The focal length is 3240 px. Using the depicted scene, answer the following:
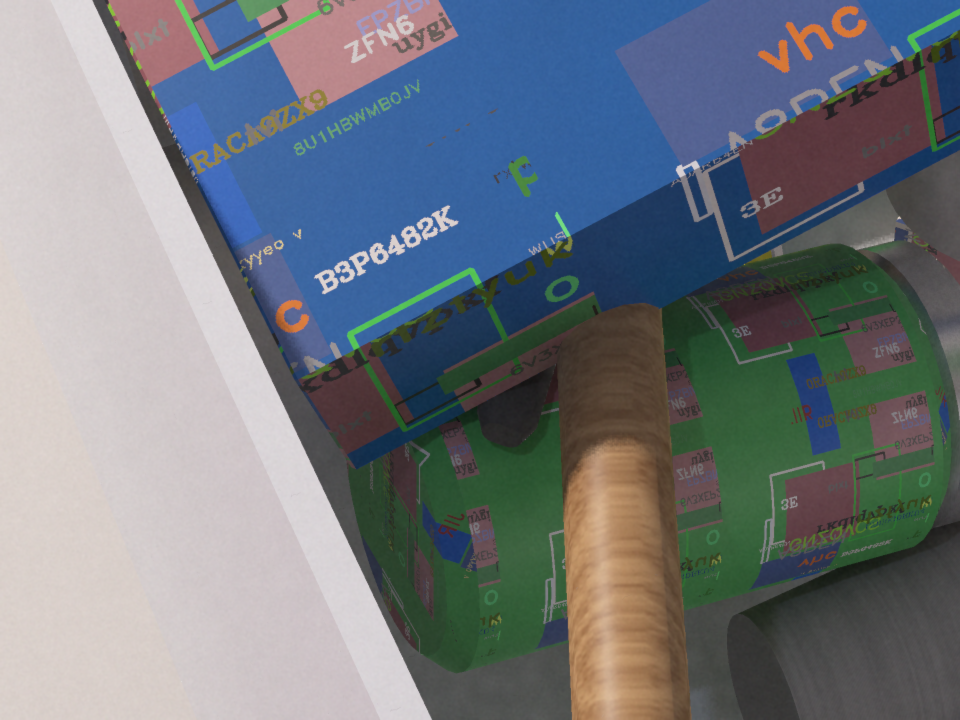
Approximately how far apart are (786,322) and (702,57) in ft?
0.326

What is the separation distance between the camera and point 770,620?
822mm

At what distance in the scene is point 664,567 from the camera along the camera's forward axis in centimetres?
69.3

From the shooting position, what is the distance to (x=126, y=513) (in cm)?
90.2

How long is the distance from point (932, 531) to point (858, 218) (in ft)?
0.616

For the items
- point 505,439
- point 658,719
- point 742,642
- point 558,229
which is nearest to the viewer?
point 658,719

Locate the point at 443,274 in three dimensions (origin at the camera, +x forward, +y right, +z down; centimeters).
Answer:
(70.8, -0.8, -1.9)

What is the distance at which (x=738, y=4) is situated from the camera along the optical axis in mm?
719

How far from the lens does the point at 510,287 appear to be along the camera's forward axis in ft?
2.339

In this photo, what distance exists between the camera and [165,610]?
88.0cm

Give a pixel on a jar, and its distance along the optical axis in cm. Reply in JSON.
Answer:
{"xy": [760, 455], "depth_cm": 78.0}

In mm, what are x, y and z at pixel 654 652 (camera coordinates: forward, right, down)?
(675, 36, 61)

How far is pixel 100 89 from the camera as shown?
0.731 meters

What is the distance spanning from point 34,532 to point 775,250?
0.229 m

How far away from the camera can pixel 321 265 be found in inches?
28.13

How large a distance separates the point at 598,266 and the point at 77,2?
0.138m

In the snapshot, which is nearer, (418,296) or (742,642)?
(418,296)
